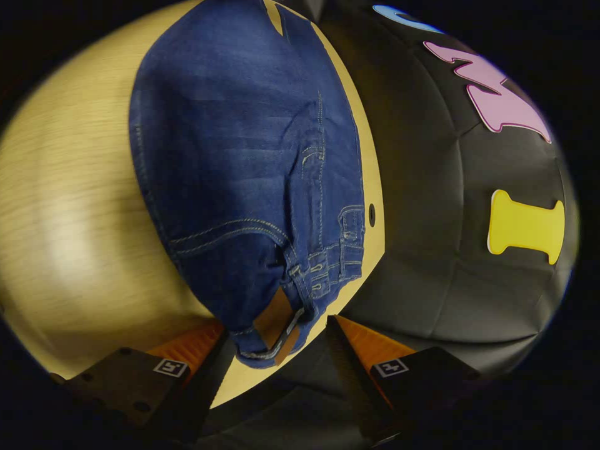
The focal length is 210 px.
distance from camera to the black cloth wall at [435, 250]? -> 40.5 centimetres
I'm trying to tell which is farther from the camera, the spot at [292, 211] or the spot at [149, 200]. -> the spot at [292, 211]
How much distance separates the camera from the spot at [387, 168]? -> 46.4 centimetres
Between the black cloth wall at [435, 250] and the spot at [293, 107], how far is it? -> 46.3 centimetres
Depth estimate for the spot at [200, 188], please. -> 9.5 centimetres
How distant is the spot at [200, 188] from the spot at [149, 200]? -> 2.8 centimetres
Camera distance of the spot at [293, 107]? -> 15.2 centimetres
